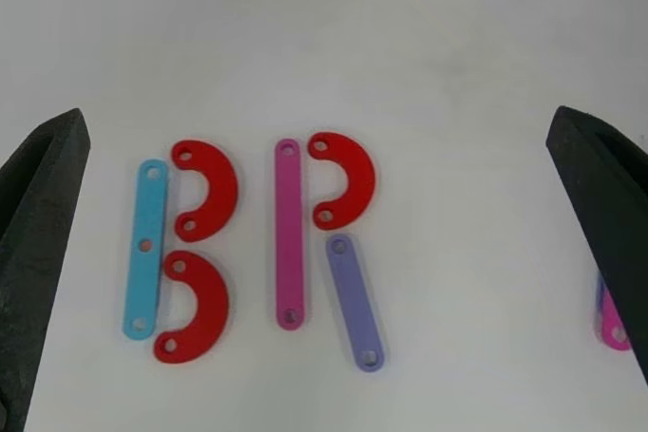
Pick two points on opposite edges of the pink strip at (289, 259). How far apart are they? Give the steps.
True size ≈ 13.0 cm
Opposite edges: (289, 139), (289, 329)
Apparent size = 329 - 139 = 190 px
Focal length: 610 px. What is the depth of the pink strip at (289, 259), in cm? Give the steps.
Distance from the camera = focal length · true size / apparent size = 610 · 13.0 / 190 = 41.7 cm
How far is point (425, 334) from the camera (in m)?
0.380
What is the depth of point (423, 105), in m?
0.441
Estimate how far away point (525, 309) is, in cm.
38.1
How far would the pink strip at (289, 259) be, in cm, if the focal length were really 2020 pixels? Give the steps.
Distance from the camera = focal length · true size / apparent size = 2020 · 13.0 / 190 = 138.2 cm
